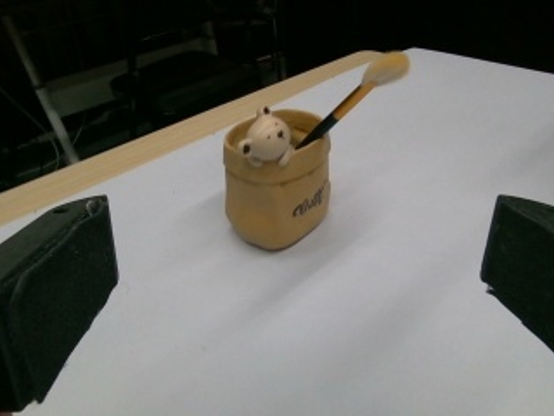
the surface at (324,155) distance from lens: 265mm
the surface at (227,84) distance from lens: 1189mm
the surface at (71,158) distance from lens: 1532mm
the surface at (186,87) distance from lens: 1136mm
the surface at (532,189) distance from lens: 317mm
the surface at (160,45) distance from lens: 1536mm
